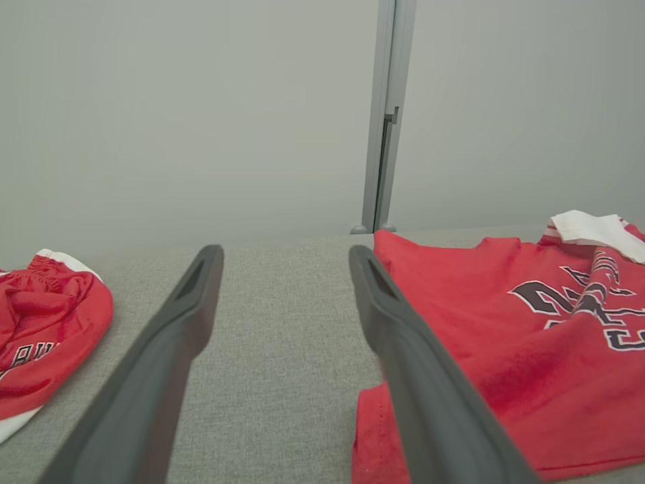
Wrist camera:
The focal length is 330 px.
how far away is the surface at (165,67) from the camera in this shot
56.0 cm.
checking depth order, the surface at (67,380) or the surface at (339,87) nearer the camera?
It looks like the surface at (67,380) is nearer.
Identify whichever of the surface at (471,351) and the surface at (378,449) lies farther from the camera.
Looks like the surface at (471,351).
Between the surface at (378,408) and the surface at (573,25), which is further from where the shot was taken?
That's the surface at (573,25).
